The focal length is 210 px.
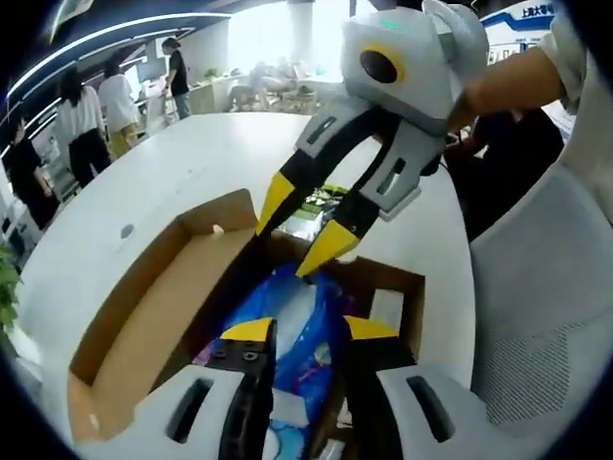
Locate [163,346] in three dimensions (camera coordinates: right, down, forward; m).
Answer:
(-0.107, 0.088, 0.112)

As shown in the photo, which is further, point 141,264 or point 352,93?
point 141,264

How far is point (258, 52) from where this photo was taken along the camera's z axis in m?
3.174

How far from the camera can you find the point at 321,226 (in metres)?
0.309

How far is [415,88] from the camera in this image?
7.8 cm

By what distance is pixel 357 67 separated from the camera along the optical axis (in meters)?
0.088

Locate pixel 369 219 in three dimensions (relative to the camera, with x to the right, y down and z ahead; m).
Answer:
(0.037, -0.006, 0.121)

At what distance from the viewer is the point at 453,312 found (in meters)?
0.204

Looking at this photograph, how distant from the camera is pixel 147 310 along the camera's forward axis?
0.173 meters

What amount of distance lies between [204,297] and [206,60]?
17.880 ft

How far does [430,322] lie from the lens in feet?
0.658

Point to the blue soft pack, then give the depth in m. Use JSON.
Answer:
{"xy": [293, 322], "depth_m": 0.145}

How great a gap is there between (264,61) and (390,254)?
4476 mm

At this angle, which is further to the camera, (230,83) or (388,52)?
(230,83)

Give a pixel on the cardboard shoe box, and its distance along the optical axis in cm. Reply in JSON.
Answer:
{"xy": [398, 287], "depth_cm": 16.3}

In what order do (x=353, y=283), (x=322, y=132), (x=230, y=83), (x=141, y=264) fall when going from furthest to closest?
(x=230, y=83), (x=141, y=264), (x=353, y=283), (x=322, y=132)

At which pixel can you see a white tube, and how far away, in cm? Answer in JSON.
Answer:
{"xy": [386, 309], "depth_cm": 15.5}

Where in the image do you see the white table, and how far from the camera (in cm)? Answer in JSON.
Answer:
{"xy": [183, 178], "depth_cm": 42.2}

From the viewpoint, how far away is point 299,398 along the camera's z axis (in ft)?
0.374

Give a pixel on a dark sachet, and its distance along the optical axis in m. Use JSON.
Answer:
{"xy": [318, 203], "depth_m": 0.345}

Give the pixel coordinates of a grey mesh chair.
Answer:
[542, 307]

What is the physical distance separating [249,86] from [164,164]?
374.6 centimetres

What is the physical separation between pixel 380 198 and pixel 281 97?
159.36 inches
